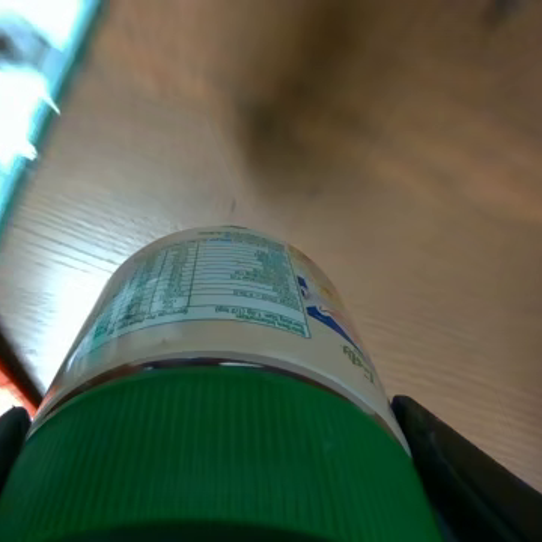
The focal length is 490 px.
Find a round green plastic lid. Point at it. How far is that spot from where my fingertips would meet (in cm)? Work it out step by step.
Where the fingertips would meet: pixel (200, 448), depth ≈ 9.5 cm
Round green plastic lid: pixel (197, 452), depth ≈ 5.7 cm
Ahead = object depth - fingertip depth = 5.7 - 9.5 = -3.8 cm
Right of the fingertips ≈ 0.0 cm
Down from the fingertips ≈ -1.3 cm
Distance = √(ahead² + right² + down²) = √((-3.8)² + 0.0² + (-1.3)²) = 4.0 cm
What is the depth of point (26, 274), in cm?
24.4
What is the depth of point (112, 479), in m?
0.056
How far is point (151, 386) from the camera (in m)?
0.067
